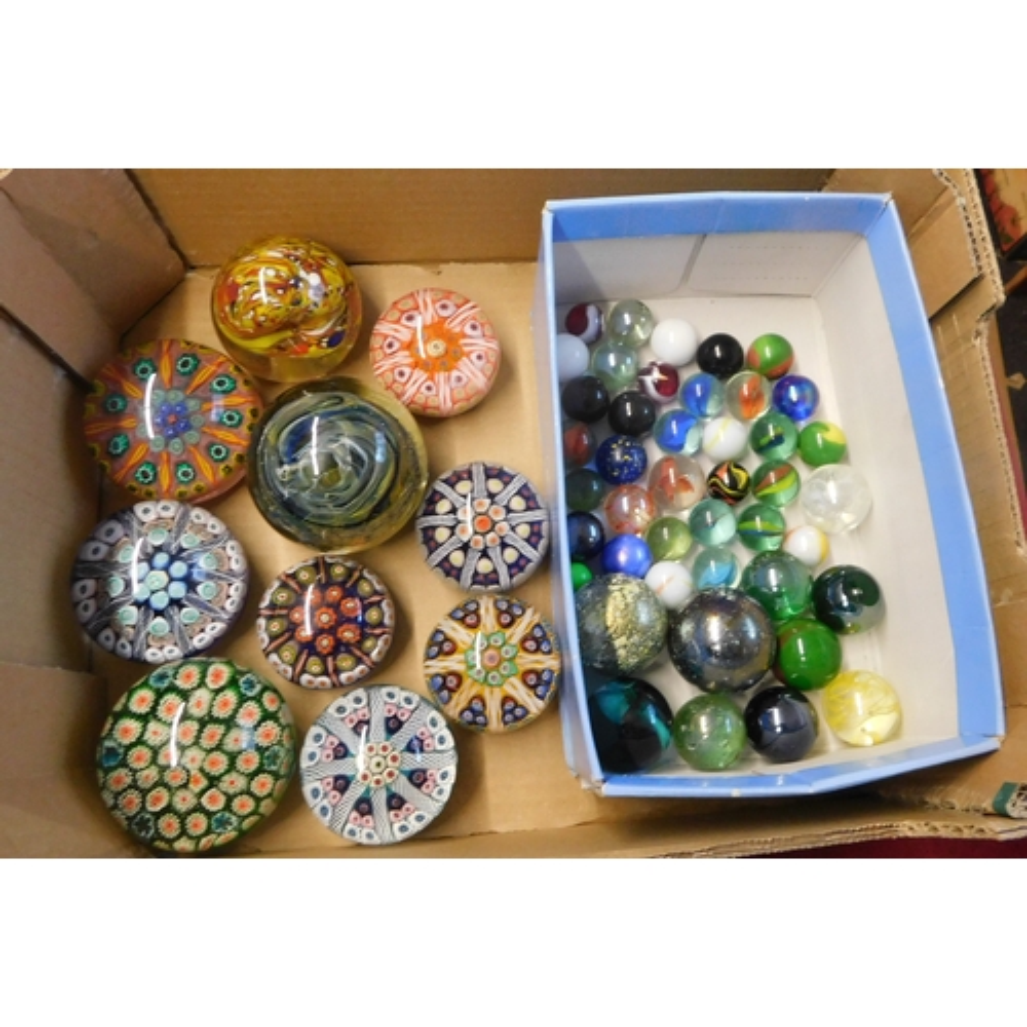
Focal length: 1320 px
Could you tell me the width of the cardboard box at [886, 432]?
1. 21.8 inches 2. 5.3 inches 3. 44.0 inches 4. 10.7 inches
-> 2
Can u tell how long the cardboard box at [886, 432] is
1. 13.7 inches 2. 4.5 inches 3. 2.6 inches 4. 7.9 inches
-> 4
